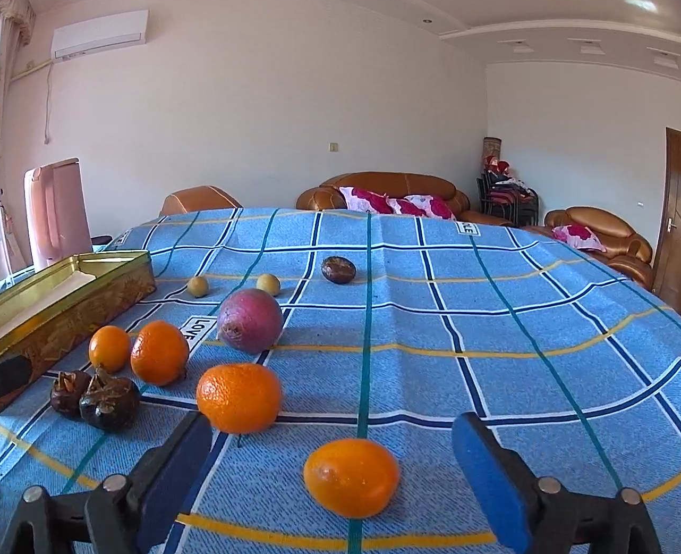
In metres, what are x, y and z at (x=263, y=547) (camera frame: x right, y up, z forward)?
(-0.032, -0.110, 0.098)

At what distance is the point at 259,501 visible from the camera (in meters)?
0.12

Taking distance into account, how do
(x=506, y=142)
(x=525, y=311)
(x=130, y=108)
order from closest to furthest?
(x=525, y=311), (x=130, y=108), (x=506, y=142)

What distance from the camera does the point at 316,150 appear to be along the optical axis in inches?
113.91

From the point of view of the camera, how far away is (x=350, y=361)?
0.23 m

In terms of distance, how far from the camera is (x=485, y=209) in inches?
150.17

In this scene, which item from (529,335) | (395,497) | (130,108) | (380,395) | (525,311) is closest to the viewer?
(395,497)

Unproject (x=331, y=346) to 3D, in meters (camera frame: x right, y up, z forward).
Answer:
(-0.007, -0.055, 0.255)

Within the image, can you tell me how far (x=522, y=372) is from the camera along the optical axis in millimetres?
219

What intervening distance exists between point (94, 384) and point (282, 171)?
283.6 centimetres

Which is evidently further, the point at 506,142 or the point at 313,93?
the point at 506,142

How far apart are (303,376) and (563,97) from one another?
4.62 m

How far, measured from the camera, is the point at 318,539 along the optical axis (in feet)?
0.34

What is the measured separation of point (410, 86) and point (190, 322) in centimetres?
379.0

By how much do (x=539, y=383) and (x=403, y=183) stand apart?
317.4 centimetres

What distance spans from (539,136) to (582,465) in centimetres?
454.4

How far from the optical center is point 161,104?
2.04 m

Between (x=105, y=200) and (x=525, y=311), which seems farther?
(x=105, y=200)

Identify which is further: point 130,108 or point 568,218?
point 568,218

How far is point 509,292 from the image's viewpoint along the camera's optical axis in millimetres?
348

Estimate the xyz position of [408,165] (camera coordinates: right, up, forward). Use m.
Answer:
(0.755, 1.264, 3.472)

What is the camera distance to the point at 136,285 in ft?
1.13

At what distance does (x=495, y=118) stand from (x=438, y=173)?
1.44 m
